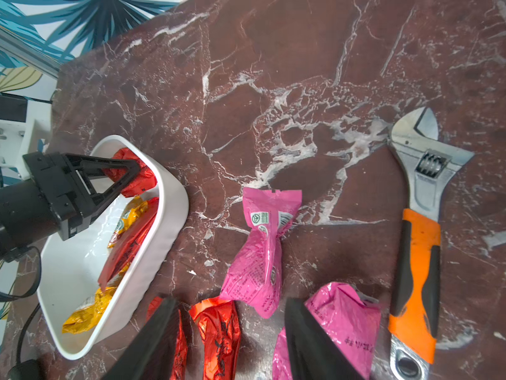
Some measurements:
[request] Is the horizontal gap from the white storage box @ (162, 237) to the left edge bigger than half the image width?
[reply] No.
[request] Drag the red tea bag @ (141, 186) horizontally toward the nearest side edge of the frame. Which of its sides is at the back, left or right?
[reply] Right.
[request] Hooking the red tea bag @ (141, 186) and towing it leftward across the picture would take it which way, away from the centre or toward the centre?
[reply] Away from the centre.
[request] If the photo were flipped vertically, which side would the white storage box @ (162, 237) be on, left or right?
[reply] Left.
